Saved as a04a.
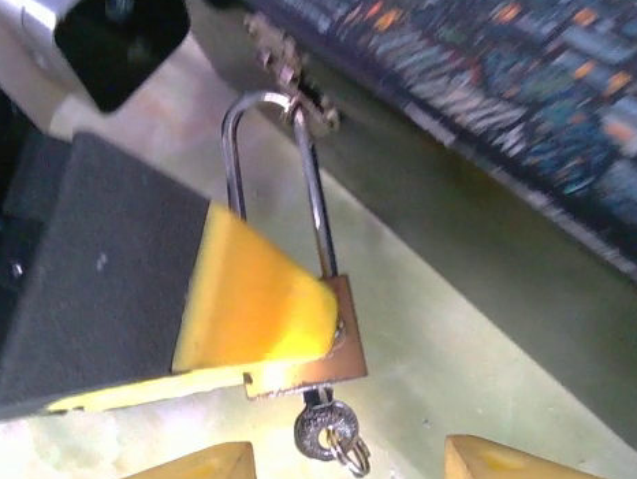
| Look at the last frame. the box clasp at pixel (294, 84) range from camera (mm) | 130 |
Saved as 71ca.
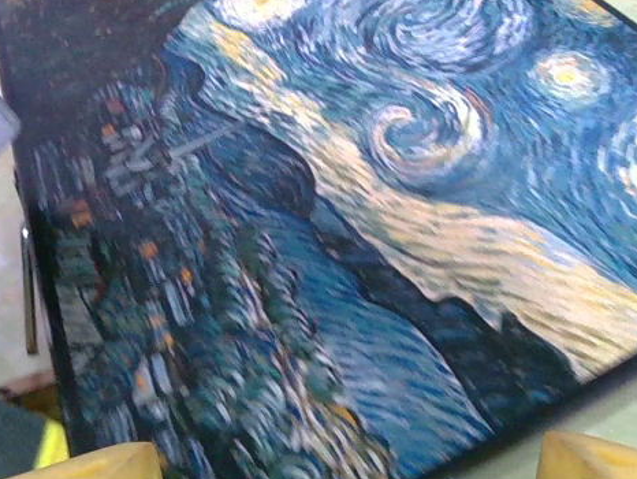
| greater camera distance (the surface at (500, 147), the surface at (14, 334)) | surface at (14, 334) |
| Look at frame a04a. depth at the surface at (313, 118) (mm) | 137 |
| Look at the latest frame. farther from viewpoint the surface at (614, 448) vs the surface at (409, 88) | surface at (409, 88) |
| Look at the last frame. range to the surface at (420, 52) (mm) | 156 |
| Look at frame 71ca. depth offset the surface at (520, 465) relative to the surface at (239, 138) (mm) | 23 |
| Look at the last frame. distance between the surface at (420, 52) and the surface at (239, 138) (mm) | 59 |
